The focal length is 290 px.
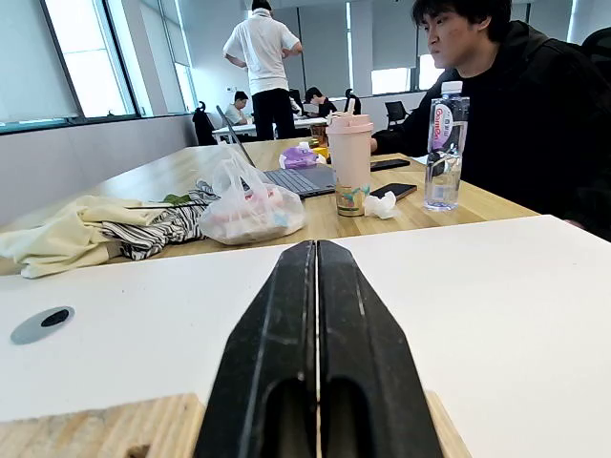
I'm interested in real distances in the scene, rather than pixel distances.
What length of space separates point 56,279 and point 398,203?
23.59 inches

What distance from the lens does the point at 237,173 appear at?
513mm

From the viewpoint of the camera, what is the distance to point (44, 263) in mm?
414

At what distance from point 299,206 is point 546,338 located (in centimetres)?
39.8

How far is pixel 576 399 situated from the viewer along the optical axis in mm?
199

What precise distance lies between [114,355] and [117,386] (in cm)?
4.4

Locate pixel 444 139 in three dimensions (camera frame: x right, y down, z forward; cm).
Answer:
(21.7, -16.2, 47.8)

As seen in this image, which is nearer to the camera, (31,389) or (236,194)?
(31,389)

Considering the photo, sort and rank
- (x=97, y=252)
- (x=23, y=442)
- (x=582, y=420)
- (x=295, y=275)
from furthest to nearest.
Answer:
1. (x=97, y=252)
2. (x=582, y=420)
3. (x=23, y=442)
4. (x=295, y=275)

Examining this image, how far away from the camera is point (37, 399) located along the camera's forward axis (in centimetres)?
23.9

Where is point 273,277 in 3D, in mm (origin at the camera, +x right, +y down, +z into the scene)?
(-10, 10, 73)

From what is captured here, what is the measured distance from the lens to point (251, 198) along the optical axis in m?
0.494

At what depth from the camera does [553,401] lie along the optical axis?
0.655ft

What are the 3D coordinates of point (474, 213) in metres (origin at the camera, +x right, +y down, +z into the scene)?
(0.293, -0.045, 0.522)

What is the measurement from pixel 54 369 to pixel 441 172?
1.861ft

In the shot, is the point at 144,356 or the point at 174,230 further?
the point at 174,230

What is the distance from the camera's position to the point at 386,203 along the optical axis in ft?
1.763

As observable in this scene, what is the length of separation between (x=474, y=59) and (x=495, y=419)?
94.2 cm

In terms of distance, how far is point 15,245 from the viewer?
1.415ft

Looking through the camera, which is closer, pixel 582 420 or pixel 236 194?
pixel 582 420

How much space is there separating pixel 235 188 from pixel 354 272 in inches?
17.60

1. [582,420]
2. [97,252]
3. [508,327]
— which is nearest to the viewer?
[582,420]

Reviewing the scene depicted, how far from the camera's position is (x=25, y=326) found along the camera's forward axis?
330 millimetres
